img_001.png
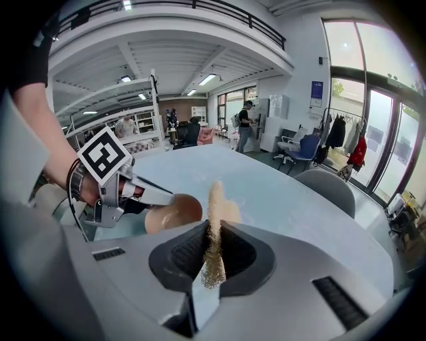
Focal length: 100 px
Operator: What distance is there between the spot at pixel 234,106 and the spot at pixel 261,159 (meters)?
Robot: 3.6 metres
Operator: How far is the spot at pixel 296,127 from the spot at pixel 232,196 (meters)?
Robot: 3.3 metres
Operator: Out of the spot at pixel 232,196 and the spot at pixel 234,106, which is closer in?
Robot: the spot at pixel 232,196
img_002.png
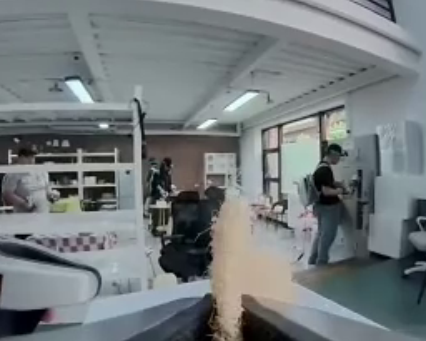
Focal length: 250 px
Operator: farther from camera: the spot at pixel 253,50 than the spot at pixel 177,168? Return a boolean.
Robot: false
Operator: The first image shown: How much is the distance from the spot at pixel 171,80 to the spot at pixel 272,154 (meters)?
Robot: 4.6 metres
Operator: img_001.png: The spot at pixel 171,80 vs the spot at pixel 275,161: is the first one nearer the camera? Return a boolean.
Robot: false
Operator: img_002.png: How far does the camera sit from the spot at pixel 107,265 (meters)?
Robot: 2.0 metres
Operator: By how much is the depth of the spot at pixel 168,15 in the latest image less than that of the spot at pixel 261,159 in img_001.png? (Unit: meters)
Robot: 0.6 metres
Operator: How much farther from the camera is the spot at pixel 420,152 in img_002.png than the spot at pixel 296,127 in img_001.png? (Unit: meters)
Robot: 0.4 metres
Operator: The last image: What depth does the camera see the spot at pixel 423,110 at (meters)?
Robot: 2.6 metres
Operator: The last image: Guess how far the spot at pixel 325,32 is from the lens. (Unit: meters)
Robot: 2.1 metres
